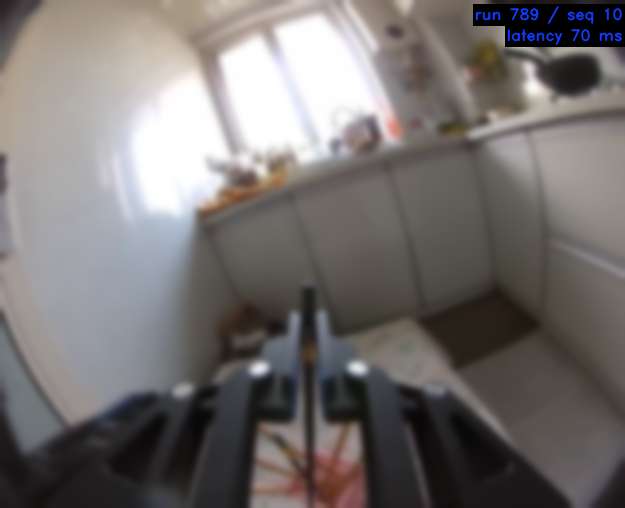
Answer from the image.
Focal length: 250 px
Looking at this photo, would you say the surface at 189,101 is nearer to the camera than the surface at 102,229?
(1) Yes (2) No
(2)
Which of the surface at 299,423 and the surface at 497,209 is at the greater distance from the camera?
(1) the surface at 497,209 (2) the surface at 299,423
(1)
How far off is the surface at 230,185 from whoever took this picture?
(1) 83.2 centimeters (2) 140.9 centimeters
(2)
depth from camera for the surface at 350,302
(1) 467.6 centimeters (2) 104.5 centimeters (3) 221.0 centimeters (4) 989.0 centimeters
(2)
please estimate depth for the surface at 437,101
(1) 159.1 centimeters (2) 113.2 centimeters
(2)
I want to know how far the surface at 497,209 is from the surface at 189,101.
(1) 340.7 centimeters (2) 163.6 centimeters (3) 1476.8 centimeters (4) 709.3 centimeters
(2)
